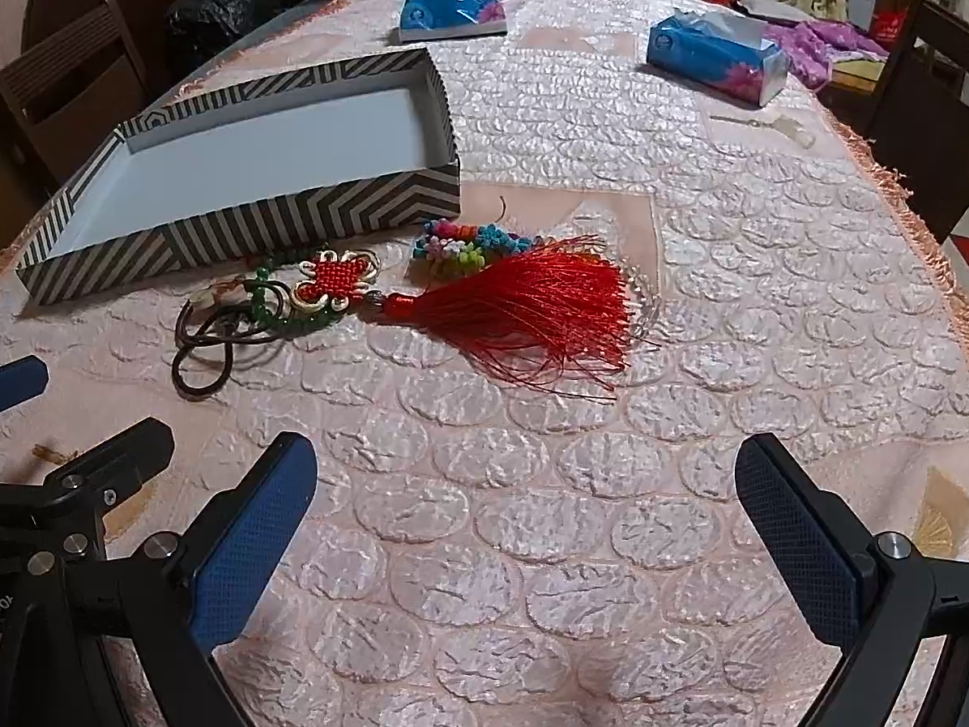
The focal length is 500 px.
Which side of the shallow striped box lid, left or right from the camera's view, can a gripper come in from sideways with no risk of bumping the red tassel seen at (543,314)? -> left
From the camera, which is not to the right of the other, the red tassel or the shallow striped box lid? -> the shallow striped box lid
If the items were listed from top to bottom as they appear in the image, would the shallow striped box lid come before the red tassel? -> yes
